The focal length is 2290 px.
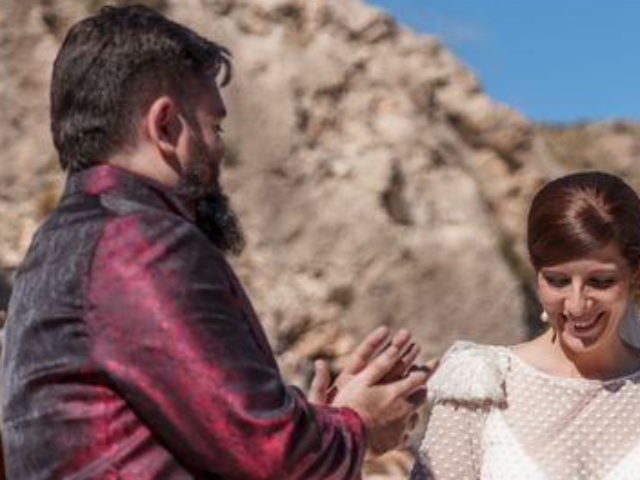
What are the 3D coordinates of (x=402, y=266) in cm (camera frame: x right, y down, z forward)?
(83, 27, 2308)

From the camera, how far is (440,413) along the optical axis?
17.1 ft

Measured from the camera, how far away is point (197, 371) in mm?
3482

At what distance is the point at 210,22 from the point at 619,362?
62.7 feet

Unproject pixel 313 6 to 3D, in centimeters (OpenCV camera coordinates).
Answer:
(-7, -257, 2525)

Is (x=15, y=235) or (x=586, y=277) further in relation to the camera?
(x=15, y=235)

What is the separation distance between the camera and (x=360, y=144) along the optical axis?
78.9 feet

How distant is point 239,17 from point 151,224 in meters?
21.1

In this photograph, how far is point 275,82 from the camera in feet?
78.4

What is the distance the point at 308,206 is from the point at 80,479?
19658 millimetres

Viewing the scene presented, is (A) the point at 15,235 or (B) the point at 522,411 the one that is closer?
(B) the point at 522,411

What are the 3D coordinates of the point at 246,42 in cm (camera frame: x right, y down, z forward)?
(-78, -208, 2424)

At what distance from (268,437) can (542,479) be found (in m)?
1.73

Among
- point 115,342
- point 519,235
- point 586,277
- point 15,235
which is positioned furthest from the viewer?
point 519,235

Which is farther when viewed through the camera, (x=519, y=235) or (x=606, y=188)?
(x=519, y=235)

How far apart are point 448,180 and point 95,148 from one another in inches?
816

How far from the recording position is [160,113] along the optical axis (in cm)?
376

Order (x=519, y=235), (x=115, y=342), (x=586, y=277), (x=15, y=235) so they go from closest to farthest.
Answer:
(x=115, y=342) < (x=586, y=277) < (x=15, y=235) < (x=519, y=235)

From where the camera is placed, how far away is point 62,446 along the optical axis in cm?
354

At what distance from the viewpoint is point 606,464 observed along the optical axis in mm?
5166

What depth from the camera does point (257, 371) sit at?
3534mm

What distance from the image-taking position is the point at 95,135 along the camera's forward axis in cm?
377

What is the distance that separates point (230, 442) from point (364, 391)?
0.46 meters
